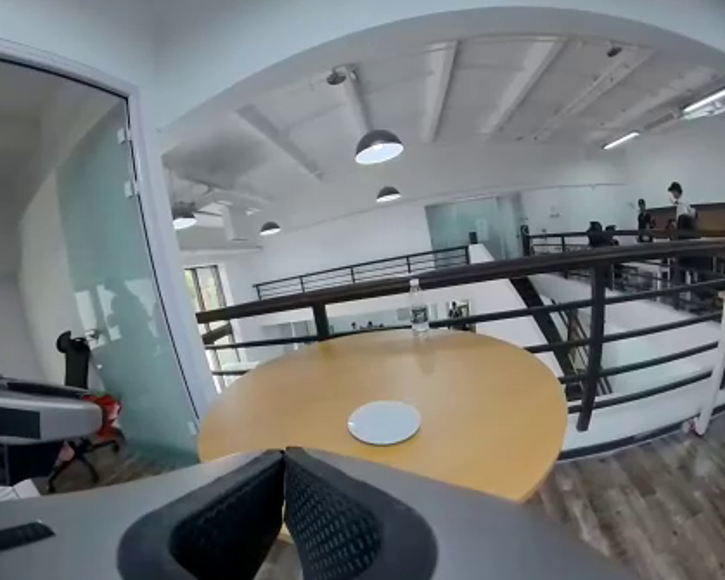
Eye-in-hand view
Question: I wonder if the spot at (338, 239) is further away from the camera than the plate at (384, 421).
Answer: Yes.

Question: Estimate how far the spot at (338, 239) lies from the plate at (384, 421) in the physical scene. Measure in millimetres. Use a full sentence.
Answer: In the real scene, the plate at (384, 421) and the spot at (338, 239) are separated by 6751 millimetres, point to point.

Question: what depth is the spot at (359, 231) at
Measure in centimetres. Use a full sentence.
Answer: The spot at (359, 231) lies at roughly 700.1 centimetres from the camera.

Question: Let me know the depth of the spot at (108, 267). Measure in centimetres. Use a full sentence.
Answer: The camera sees the spot at (108, 267) at a depth of 108.4 centimetres.

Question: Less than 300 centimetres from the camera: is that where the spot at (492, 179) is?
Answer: No.

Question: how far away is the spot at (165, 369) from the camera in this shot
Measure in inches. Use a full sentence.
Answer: The range from the camera to the spot at (165, 369) is 44.8 inches.

